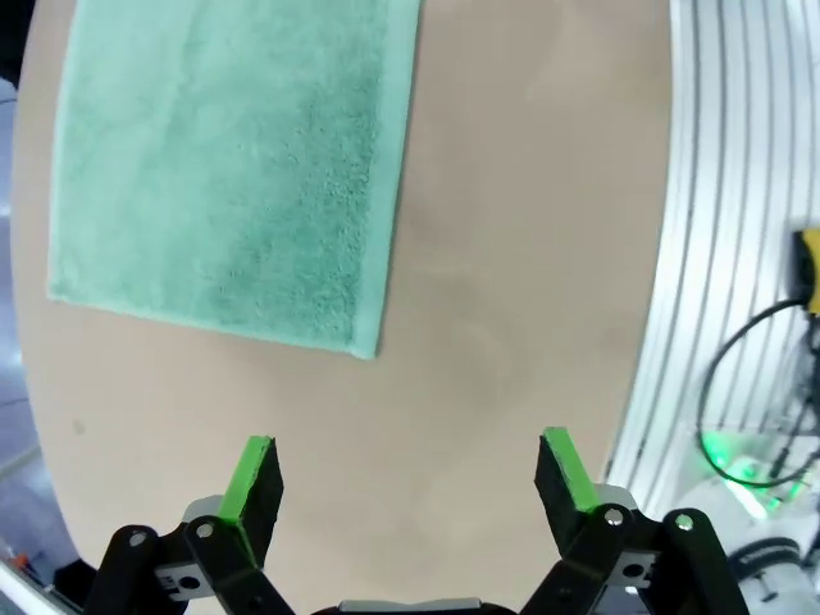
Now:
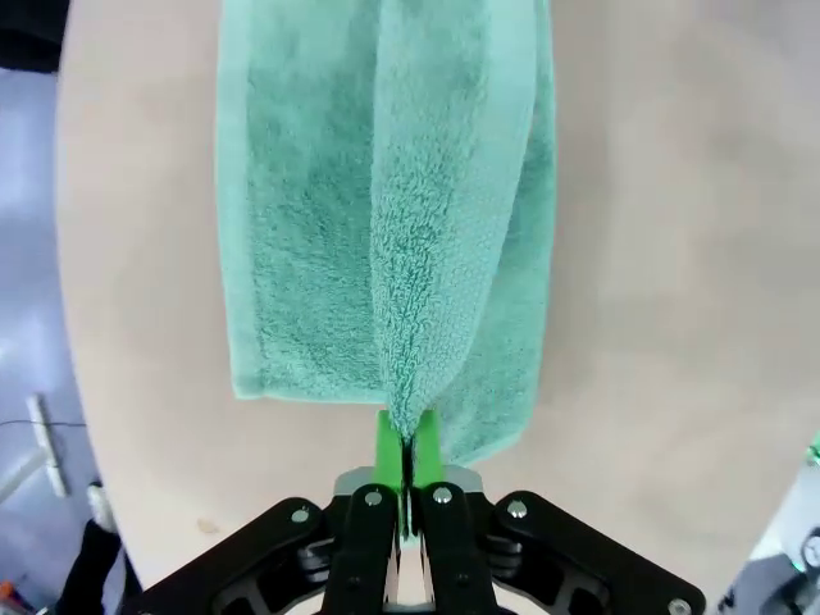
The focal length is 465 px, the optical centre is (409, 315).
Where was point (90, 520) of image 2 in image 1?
hidden
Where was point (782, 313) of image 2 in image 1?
[495, 259]
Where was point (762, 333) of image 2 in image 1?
[470, 281]
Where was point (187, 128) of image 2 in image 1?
[65, 143]
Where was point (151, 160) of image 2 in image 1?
[50, 163]
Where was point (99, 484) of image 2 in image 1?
hidden
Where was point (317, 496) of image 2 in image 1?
[128, 401]
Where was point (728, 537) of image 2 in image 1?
[511, 532]
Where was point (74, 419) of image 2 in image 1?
hidden
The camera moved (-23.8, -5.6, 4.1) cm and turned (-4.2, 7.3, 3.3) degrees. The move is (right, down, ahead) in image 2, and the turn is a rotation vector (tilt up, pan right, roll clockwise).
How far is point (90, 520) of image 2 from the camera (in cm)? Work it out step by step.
In image 1: hidden, so can't triangulate
Estimated depth ≈ 151.3 cm
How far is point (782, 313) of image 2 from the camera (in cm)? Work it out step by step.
In image 1: (495, 259)
Lens distortion: too large to triangulate
Estimated depth ≈ 24.3 cm
